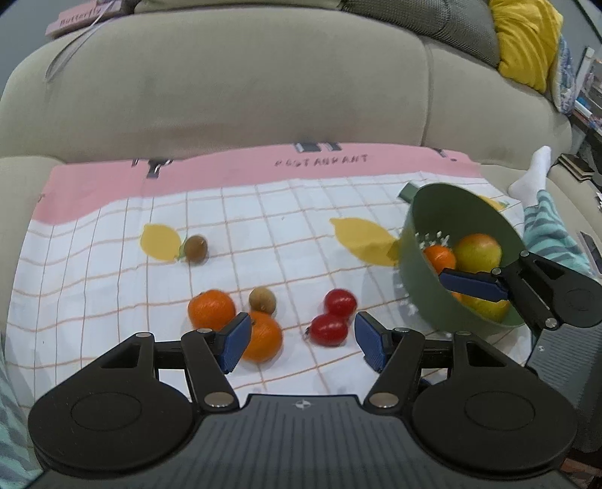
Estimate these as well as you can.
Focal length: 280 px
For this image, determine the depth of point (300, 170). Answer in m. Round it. 0.42 metres
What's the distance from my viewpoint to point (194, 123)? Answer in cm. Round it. 42 centimetres
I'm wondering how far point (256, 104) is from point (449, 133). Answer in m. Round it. 0.45 metres
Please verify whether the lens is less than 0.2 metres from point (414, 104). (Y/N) N
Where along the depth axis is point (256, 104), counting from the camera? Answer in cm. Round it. 43 centimetres
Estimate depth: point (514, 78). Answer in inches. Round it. 21 inches
